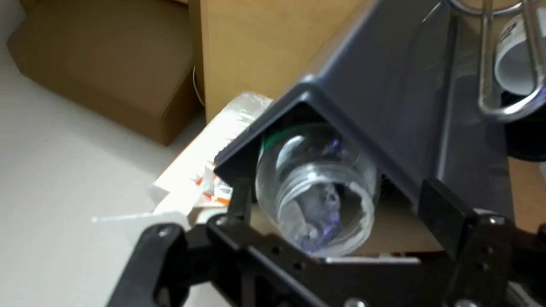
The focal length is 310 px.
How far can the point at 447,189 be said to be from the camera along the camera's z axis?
142 mm

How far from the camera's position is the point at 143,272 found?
0.087 meters

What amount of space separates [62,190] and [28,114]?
1.020ft

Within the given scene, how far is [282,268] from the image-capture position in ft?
0.272

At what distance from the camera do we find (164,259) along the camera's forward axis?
0.303 feet

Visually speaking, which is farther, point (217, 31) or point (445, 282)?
point (217, 31)

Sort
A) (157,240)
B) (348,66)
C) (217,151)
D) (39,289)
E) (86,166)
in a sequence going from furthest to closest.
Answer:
1. (86,166)
2. (39,289)
3. (217,151)
4. (348,66)
5. (157,240)

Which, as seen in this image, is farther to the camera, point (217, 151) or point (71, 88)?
point (71, 88)

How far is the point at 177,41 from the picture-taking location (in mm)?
893

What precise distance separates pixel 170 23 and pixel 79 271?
0.702 meters

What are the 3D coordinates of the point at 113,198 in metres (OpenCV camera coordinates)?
(-0.435, 0.119, 0.844)

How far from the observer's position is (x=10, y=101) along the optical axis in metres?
0.986

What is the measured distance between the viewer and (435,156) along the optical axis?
0.779 ft

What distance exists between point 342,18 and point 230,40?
0.238 meters

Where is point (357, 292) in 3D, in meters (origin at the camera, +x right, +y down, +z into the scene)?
(0.019, 0.032, 0.073)

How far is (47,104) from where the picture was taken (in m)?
0.992

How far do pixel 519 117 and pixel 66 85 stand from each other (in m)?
1.085

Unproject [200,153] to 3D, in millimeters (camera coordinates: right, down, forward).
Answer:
(-139, -3, 581)

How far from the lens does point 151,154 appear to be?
0.928m

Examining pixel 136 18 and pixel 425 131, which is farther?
pixel 136 18

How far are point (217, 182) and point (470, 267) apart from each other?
0.483m

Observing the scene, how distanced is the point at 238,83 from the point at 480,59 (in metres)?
0.532

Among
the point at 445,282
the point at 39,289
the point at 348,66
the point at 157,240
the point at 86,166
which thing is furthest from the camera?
the point at 86,166
